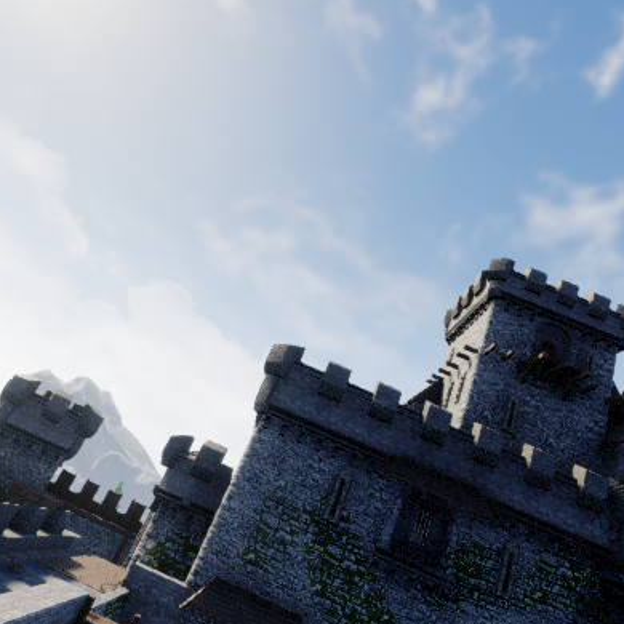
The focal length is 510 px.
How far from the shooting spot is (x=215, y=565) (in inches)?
977

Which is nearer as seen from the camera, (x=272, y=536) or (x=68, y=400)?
(x=272, y=536)

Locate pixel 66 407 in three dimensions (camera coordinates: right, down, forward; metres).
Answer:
(-18.13, 7.12, 38.38)

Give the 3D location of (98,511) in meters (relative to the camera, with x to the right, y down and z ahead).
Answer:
(-16.19, 15.23, 39.52)

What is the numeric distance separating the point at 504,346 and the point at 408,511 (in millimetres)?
15712

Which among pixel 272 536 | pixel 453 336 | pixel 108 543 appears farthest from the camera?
pixel 453 336

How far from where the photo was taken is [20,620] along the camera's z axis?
10665 mm

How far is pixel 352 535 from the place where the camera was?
1022 inches

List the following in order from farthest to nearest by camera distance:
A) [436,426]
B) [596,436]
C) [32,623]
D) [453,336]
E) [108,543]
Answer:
[453,336] > [108,543] > [596,436] > [436,426] > [32,623]

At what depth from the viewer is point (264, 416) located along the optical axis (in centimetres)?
2798

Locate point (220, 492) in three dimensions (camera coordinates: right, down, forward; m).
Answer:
(-5.33, 10.59, 30.25)

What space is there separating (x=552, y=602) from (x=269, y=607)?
14.1m

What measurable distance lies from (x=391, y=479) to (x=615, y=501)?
12241 mm

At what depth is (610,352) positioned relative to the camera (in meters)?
37.9

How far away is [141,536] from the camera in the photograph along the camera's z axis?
107ft

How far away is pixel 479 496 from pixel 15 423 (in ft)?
103

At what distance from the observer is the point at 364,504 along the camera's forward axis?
87.2 feet

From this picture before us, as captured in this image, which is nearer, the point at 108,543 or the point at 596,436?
the point at 596,436

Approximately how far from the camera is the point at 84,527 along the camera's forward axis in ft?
125

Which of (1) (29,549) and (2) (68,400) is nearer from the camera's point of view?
(1) (29,549)

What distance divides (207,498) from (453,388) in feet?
66.6

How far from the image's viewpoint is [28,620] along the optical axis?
11.1 meters

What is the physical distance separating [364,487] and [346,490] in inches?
39.0
